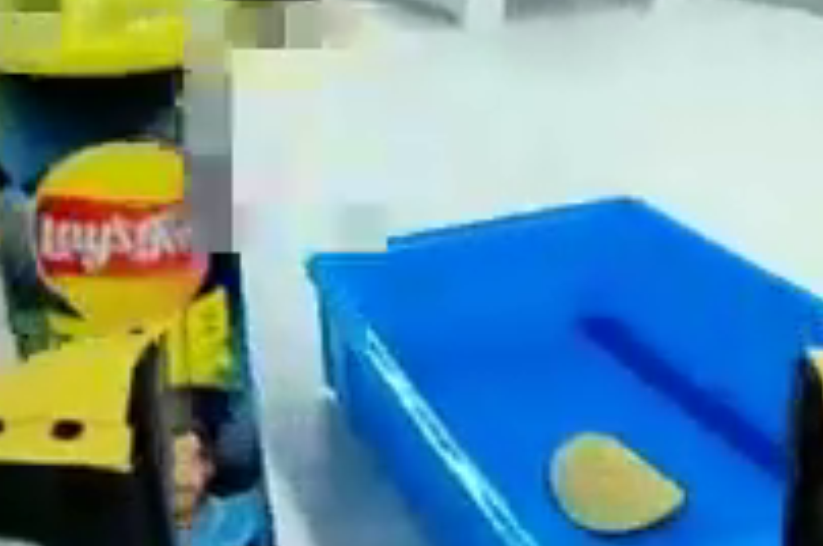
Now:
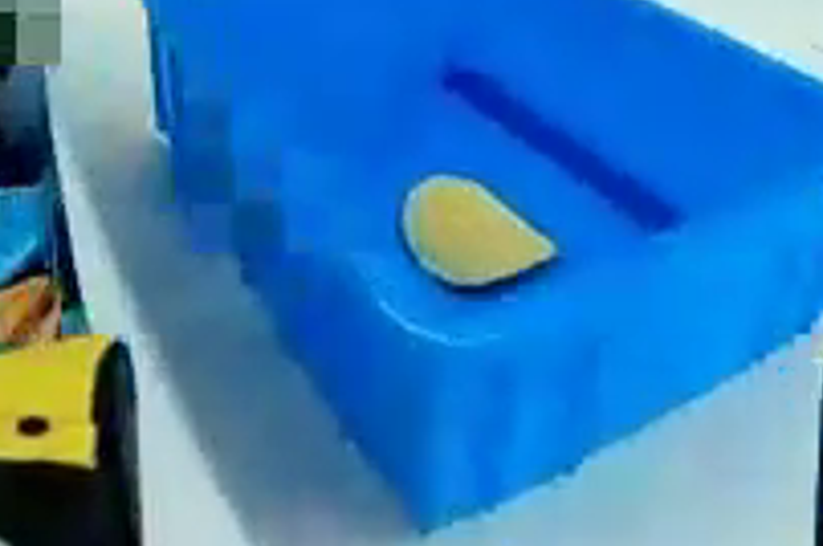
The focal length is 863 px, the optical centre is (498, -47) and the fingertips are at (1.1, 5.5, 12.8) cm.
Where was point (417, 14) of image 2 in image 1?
[559, 277]
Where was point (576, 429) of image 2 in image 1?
out of view
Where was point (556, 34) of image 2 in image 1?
[683, 291]
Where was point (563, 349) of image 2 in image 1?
out of view
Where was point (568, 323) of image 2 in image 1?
out of view
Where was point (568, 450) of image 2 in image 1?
out of view
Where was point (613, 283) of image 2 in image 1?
[738, 523]
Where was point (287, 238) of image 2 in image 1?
[451, 493]
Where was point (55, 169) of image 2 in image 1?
[264, 474]
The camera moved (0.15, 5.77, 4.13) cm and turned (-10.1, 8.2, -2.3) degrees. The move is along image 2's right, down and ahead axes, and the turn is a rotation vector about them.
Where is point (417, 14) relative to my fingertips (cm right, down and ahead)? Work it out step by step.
Match in image 1: (559, 277)
Lens distortion: too large to triangulate
Estimated depth ~ 38.0 cm
Right of the camera = (x - centre x) * depth / focal length = (417 - 498) * 38.0 / 863 = -3.6 cm
Down from the camera = (y - centre y) * depth / focal length = (14 - (-47)) * 38.0 / 863 = 2.7 cm
Offset = (right, down, depth) - fingertips = (-3.6, 2.7, 38.0) - (1.1, 5.5, 12.8) = (-4.7, -2.8, 25.2) cm
Between the fingers? no
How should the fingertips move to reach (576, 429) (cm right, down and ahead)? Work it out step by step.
Match in image 1: out of view, so can't triangulate
Estimated depth ~ 17.9 cm
Right of the camera ~ 1.8 cm
Down from the camera ~ 11.1 cm
Offset = (right, down, depth) - fingertips = (1.8, 11.1, 17.9) - (1.1, 5.5, 12.8) = (0.7, 5.6, 5.1) cm
Between the fingers? no
